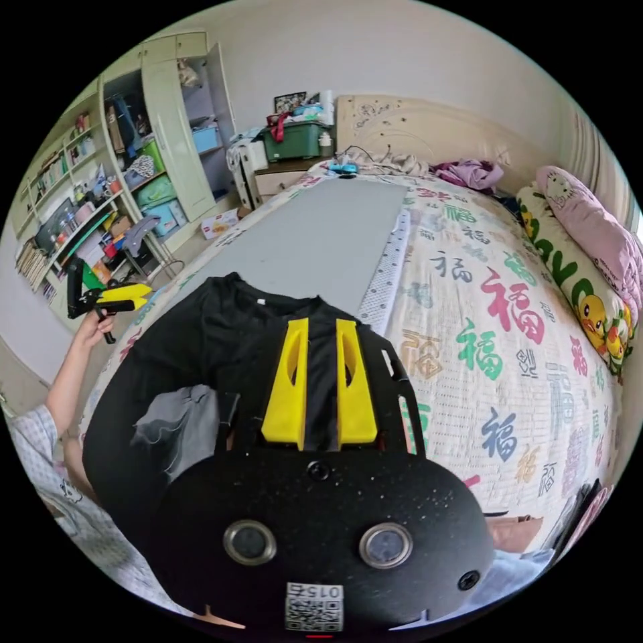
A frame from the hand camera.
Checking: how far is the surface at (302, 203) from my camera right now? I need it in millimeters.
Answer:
804 mm.
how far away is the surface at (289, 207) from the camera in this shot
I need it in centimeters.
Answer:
79.0 cm.
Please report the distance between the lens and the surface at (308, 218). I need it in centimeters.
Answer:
69.2 cm.
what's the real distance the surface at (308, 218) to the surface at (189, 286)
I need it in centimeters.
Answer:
51.5 cm.
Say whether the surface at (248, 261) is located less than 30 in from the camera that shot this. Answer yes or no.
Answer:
Yes.
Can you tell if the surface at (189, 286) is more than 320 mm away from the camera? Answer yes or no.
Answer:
Yes.
